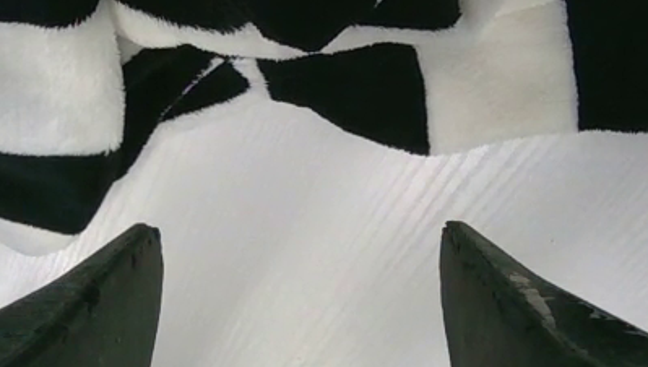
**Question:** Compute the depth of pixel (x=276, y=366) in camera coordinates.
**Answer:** Approximately 33.8 centimetres.

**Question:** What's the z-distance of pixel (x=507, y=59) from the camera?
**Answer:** 23.5 centimetres or so.

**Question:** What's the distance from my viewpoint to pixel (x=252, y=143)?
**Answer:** About 27.4 centimetres.

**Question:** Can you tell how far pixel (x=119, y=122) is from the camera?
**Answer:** I'd say 21.1 centimetres.

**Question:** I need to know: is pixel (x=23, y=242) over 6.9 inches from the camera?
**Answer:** yes

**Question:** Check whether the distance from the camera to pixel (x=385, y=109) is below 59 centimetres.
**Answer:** yes

